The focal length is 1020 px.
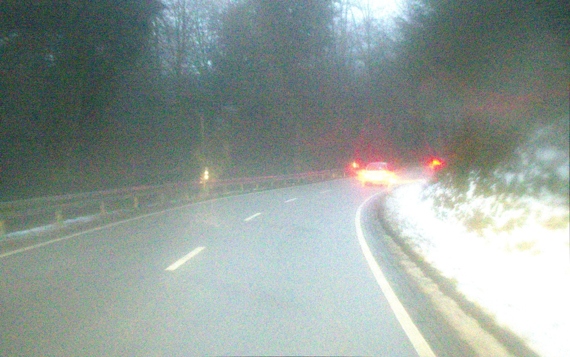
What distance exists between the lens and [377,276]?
14.4 metres

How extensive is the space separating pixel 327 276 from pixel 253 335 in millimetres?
4992

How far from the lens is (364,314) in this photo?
34.7 ft

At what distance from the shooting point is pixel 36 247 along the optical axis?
57.6 feet

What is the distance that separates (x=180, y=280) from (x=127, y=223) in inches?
464

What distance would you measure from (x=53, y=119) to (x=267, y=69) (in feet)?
109

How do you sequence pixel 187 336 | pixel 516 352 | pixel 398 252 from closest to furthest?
pixel 516 352, pixel 187 336, pixel 398 252

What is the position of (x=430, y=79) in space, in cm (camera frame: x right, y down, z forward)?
(866, -556, 5978)

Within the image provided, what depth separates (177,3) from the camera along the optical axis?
3799 centimetres

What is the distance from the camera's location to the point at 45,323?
9599 mm

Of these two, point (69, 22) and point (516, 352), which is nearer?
point (516, 352)

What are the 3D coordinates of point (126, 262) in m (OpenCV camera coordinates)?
(-2.38, 1.32, 15.45)

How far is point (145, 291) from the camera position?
39.2 feet

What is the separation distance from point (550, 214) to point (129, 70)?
2456cm

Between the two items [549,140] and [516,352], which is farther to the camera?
[549,140]

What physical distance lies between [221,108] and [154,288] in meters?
54.5

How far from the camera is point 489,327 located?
929 cm

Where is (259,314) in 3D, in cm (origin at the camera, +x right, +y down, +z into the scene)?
(-23, 139, 1024)

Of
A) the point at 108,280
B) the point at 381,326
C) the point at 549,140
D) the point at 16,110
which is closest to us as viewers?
the point at 381,326

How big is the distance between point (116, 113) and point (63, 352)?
29415 millimetres

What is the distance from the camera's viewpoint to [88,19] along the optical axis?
3560 centimetres

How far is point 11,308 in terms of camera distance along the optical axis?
33.4 ft

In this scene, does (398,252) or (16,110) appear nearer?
(398,252)
